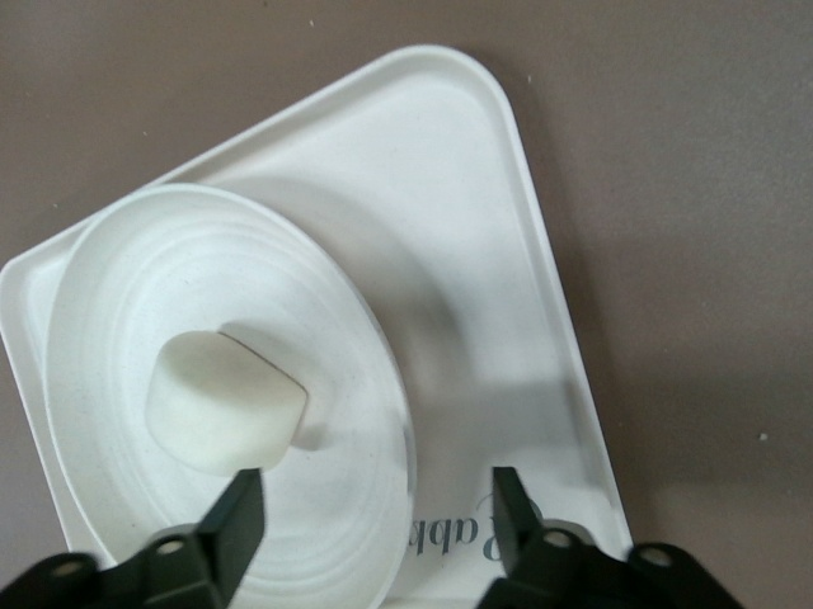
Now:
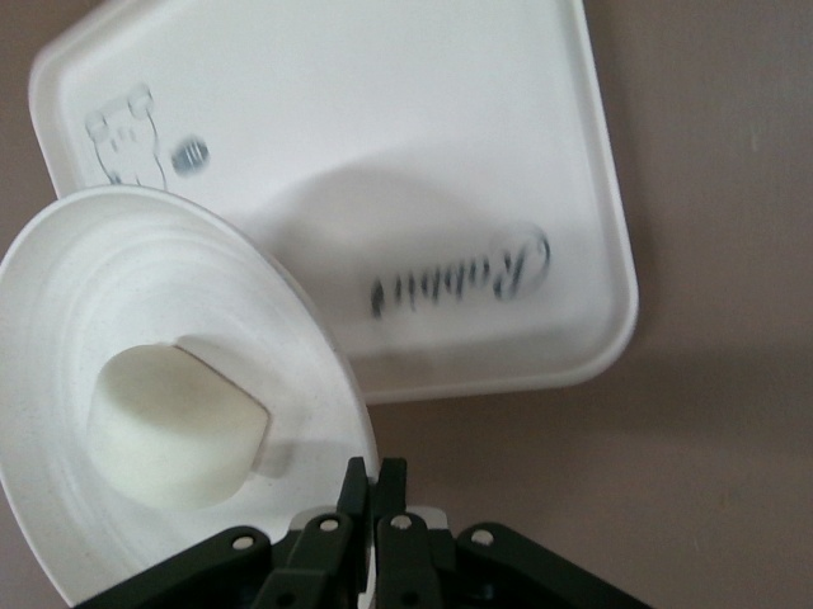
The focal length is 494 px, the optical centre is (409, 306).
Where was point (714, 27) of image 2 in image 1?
[711, 334]
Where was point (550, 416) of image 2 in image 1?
out of view
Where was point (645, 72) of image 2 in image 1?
[640, 369]
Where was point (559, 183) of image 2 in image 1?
[552, 471]
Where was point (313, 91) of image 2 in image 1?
[285, 338]
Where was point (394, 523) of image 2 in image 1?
on the gripper
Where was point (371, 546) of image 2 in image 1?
on the gripper
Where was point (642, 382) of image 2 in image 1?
out of view
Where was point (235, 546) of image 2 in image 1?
on the gripper
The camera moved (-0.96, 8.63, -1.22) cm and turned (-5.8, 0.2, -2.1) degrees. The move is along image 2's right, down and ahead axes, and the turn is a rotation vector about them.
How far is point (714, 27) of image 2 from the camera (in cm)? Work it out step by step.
Same point in image 1: (711, 334)
Lens distortion: small
With the camera's turn undone = (711, 334) rotated by (5.8, -0.2, 2.1) degrees = (708, 295)
Shift in y = 295 − 27 = 268 px
Pixels from centre = 295 − 306 = -11 px
Depth = (focal length × move down − pixels from centre × move ahead) / shift = (494 × 8.63 − (-11) × (-1.22)) / 268 = (4263.22 − 13.42) / 268 = 4249.8 / 268 = 15.9 cm
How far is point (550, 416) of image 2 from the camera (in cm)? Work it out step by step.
Same point in image 1: out of view, so can't triangulate
Depth ≈ 20.6 cm
